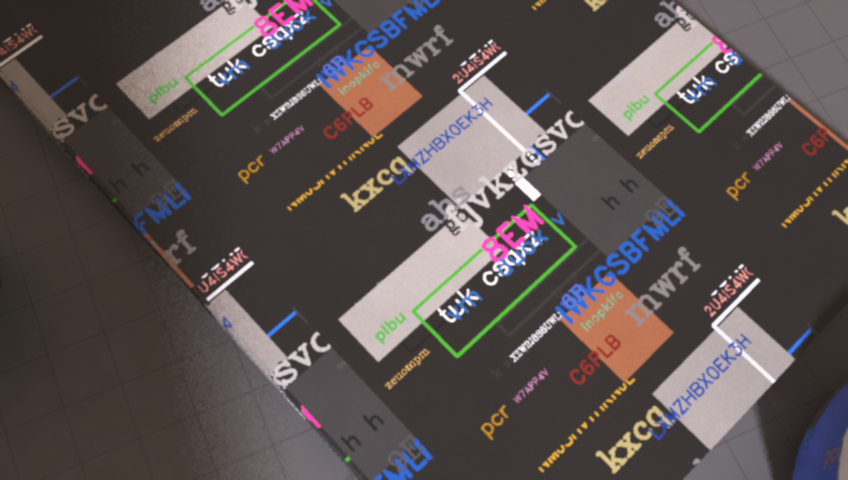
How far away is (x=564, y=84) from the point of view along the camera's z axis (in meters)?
0.253

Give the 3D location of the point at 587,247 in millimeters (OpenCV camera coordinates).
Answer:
(41, 2, 237)

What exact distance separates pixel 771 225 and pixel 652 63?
5.4cm

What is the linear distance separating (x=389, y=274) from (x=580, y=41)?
8.5cm

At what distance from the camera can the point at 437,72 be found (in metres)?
0.254

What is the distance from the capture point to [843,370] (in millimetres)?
243

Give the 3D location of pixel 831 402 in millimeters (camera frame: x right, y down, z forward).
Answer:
(98, 39, 228)

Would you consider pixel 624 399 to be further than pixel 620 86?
No

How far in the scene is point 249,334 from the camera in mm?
227

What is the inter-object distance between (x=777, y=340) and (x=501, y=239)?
0.071 metres

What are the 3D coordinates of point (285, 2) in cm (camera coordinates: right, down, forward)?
(-3.8, -6.5, 26.1)

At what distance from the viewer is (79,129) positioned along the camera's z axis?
9.67 inches

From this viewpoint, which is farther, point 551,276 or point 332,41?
point 332,41

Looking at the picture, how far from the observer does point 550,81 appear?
254 millimetres

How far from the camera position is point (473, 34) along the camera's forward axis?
258 millimetres

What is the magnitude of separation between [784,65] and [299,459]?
176 millimetres

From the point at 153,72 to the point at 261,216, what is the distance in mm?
52

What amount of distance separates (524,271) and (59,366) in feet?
0.392

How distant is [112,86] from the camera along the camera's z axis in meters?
0.250

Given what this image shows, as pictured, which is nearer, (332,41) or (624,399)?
(624,399)

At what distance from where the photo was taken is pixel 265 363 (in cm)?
22.5
